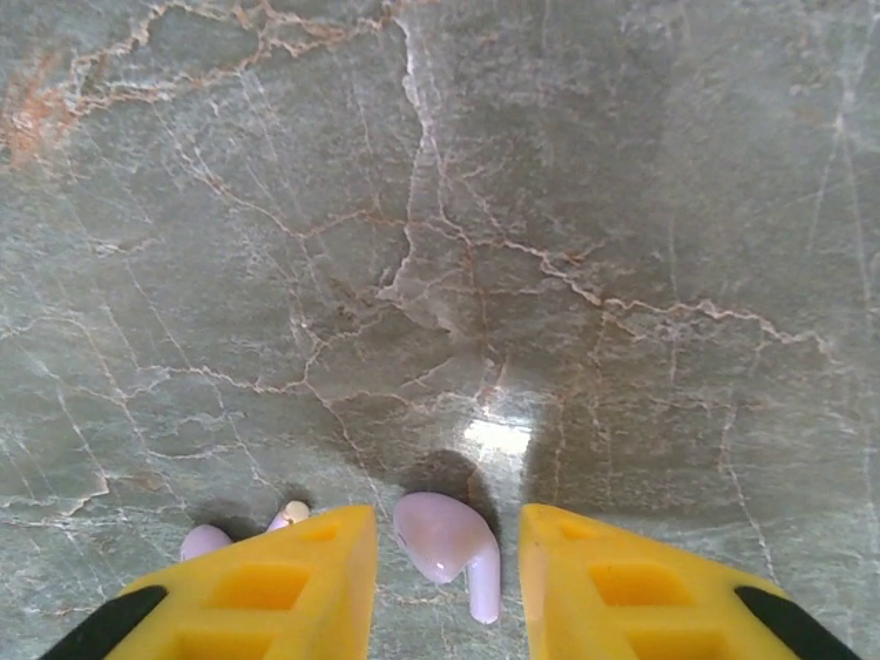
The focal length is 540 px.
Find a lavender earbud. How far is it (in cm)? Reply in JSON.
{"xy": [444, 536], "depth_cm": 9.3}
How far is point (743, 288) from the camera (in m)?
0.076
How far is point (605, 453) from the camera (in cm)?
9.1
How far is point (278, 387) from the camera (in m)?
0.097
